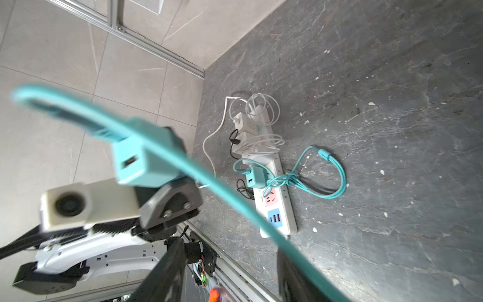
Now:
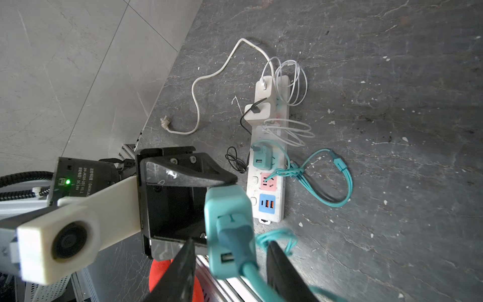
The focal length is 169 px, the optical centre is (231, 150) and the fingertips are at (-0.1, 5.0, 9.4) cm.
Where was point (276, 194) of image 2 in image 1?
[279, 205]
